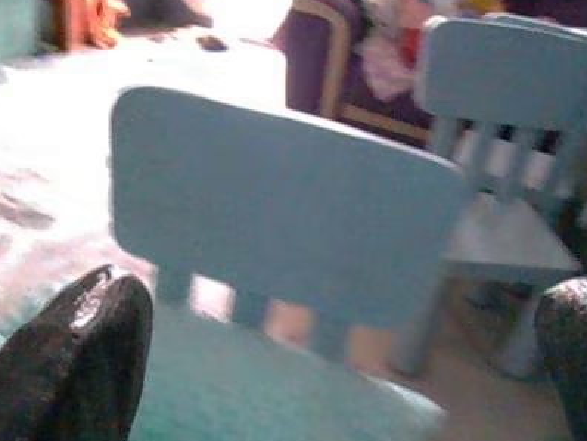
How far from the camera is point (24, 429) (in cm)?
6.0

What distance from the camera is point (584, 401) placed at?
0.087 meters

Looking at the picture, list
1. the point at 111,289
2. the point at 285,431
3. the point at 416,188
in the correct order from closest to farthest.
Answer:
the point at 111,289, the point at 285,431, the point at 416,188

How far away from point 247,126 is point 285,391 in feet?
0.832

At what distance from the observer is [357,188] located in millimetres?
584

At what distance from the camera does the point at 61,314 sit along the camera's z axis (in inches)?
3.06

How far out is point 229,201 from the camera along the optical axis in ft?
2.023

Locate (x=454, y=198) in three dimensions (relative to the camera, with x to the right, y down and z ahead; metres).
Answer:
(0.151, -0.020, 0.566)

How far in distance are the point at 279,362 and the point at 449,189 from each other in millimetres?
226

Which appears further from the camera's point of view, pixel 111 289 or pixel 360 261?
pixel 360 261

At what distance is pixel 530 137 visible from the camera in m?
1.316

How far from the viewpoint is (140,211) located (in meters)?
0.644

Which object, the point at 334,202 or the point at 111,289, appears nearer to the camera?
the point at 111,289

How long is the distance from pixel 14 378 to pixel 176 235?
585 mm

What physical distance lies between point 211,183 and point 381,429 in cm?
28.9

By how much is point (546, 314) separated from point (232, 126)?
514 mm

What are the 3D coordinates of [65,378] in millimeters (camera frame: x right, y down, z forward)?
(-25, 18, 67)

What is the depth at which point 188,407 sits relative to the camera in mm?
486

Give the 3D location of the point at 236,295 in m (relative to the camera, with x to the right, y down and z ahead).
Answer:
(-0.061, 0.082, 0.649)

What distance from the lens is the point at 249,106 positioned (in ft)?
1.938

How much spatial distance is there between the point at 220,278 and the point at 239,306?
3.7 centimetres

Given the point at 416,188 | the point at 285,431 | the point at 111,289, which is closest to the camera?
the point at 111,289

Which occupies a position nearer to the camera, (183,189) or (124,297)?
(124,297)
